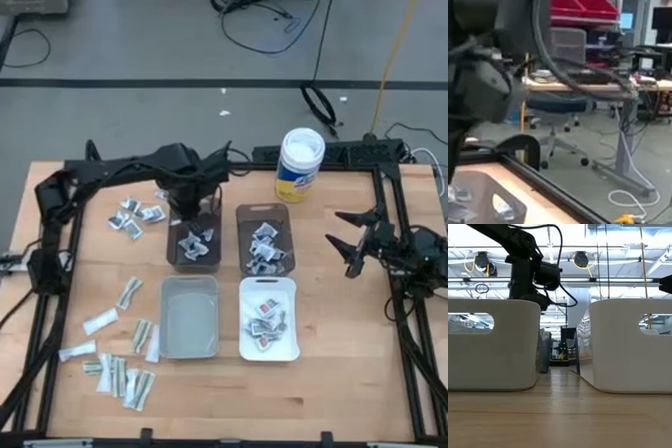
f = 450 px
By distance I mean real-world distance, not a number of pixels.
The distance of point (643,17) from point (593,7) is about 1.84 meters.
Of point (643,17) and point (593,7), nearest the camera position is point (593,7).
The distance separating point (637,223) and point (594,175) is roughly 0.75 meters.
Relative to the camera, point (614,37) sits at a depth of 3.57 meters.
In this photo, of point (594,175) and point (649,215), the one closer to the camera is point (649,215).
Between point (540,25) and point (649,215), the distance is 2.31 meters.
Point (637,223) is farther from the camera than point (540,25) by 2.03 meters.
